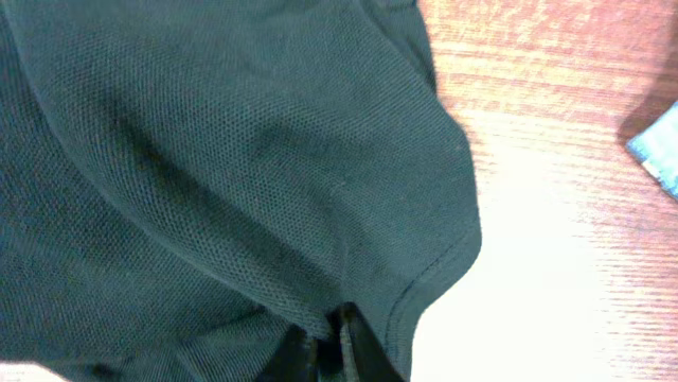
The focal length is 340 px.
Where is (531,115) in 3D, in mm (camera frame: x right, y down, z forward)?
(79, -30, 137)

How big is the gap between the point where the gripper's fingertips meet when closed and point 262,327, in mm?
35

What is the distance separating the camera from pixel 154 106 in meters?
0.095

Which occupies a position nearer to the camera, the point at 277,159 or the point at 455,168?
the point at 277,159

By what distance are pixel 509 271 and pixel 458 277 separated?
0.071 ft

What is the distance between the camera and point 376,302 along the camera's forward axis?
0.124 m

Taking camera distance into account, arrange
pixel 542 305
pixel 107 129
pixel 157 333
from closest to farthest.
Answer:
pixel 107 129
pixel 157 333
pixel 542 305

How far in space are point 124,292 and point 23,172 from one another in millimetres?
46

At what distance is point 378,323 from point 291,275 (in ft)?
0.151

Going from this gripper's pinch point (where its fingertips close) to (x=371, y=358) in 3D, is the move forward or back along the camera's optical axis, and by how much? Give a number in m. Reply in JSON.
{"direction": "back", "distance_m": 0.033}

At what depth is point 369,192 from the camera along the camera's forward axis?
12.5 cm

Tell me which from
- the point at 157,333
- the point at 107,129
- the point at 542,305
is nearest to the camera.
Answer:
the point at 107,129

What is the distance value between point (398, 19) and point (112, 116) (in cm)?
10.6

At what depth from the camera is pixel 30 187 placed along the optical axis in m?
0.101

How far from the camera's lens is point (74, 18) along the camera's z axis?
96 mm

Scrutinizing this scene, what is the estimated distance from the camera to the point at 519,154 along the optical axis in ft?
0.448

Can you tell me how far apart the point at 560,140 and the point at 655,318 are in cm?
8.1

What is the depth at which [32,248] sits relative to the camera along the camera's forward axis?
0.337 feet

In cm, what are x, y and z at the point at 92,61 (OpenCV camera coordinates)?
(-6.6, -3.5, 9.2)

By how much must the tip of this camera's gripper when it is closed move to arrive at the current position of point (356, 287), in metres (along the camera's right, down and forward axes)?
(0.008, -0.001, 0.026)

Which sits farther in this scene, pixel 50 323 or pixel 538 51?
pixel 538 51

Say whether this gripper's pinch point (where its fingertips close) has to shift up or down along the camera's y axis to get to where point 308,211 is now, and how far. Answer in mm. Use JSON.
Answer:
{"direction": "up", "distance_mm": 28}

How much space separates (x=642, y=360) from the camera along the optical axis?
135 millimetres

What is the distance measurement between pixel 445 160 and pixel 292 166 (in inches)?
2.30

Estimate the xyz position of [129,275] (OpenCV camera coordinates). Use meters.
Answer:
(-0.065, 0.027, 0.108)

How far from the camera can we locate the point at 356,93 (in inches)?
4.93
